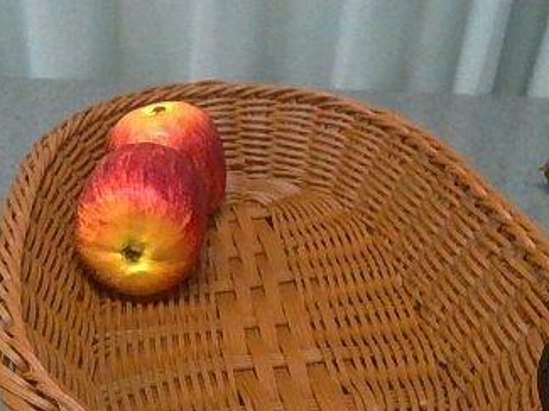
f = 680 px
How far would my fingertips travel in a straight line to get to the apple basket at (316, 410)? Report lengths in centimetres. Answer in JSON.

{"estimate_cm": 19.1}

